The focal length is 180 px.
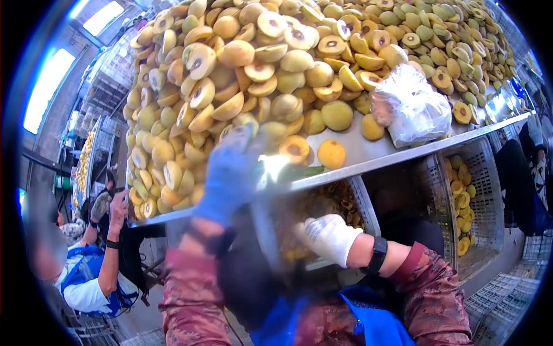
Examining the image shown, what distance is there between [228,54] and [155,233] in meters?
0.857

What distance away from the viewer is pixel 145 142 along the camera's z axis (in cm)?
35.9

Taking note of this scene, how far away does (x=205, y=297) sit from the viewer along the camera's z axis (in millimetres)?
197

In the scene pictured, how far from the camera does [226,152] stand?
0.841 ft

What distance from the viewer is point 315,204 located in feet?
2.153

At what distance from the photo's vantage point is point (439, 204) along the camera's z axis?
493mm

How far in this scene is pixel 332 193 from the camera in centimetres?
63.7

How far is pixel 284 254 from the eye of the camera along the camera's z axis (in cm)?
57.2

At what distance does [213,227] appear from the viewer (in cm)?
24.1

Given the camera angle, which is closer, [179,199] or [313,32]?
[313,32]

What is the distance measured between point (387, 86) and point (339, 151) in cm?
17.5

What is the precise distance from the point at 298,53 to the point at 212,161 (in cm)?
26.9

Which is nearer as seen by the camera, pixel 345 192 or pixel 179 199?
pixel 179 199

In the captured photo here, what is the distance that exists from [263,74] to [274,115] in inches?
3.64

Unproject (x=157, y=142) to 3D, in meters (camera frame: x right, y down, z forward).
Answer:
(-0.378, -0.097, 0.385)

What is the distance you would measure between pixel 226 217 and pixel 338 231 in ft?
0.595

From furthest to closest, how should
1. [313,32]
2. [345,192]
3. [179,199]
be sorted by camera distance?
[345,192] > [179,199] > [313,32]

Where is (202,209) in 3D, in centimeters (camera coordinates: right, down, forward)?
(-13.8, 5.1, 24.6)

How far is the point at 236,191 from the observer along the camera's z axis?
25.2 cm

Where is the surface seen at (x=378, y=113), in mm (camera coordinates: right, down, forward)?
(185, -135, 329)

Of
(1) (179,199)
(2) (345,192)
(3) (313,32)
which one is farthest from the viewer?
(2) (345,192)

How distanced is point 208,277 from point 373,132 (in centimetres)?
42.9
